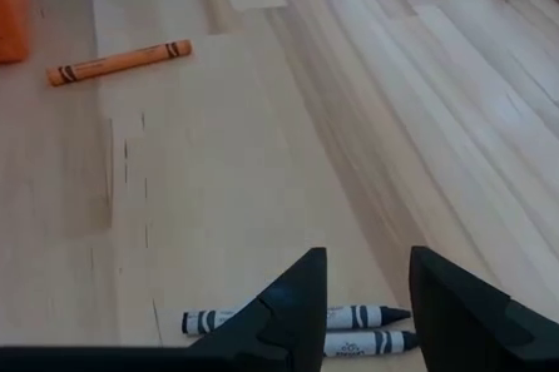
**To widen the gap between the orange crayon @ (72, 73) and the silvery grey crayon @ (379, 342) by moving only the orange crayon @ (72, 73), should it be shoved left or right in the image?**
left

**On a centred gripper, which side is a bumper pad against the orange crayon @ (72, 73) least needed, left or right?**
right

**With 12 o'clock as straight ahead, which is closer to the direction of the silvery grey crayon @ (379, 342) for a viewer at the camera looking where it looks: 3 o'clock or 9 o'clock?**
3 o'clock

